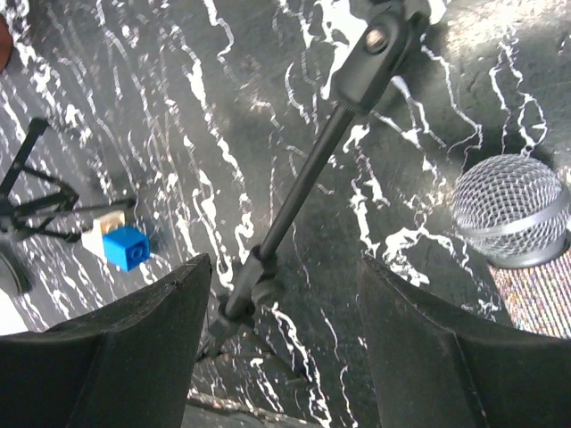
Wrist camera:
- Suppose a fan blew on the microphone @ <510, 201> from the side that faces away from the centre of the picture. Which way would it get pushed, right or left?
- left
- Would someone who claims the microphone @ <510, 201> lies right of the image centre be mistaken?
- no
- If a loop walks image rows from top to bottom, which of the microphone @ <510, 201> or the tripod @ <361, 80> does it hit last?
- the microphone
